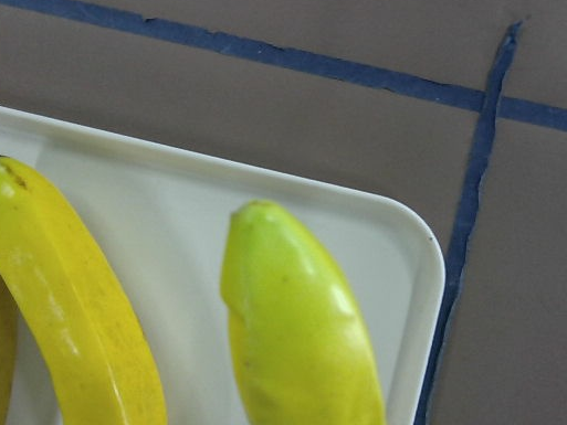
3D dist point [433, 267] to point [452, 370] = 43 mm.
line length point [179, 337] to point [430, 82] = 150 mm.
point [430, 82] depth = 212 mm.
